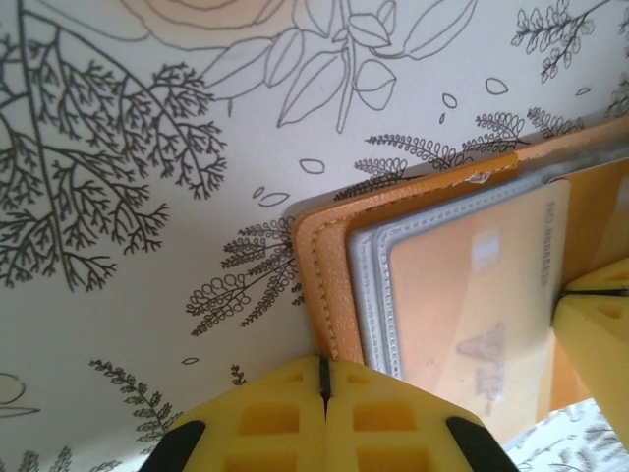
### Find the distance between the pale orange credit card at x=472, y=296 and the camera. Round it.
0.10 metres.

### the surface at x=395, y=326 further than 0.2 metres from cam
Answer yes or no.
No.

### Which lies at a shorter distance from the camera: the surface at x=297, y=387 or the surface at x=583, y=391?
The surface at x=297, y=387.

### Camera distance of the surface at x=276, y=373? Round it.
0.08 metres.

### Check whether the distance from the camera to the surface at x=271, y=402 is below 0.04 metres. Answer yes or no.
No.

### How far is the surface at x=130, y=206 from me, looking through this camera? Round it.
0.07 metres.

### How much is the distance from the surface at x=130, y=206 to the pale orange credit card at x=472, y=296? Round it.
0.08 metres.

